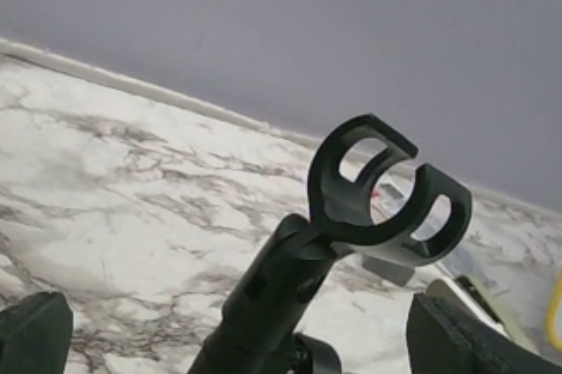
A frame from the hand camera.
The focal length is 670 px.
Q: Estimate the distance from the fingertips to the pole at column 279, row 272. Use cm.
A: 5.3 cm
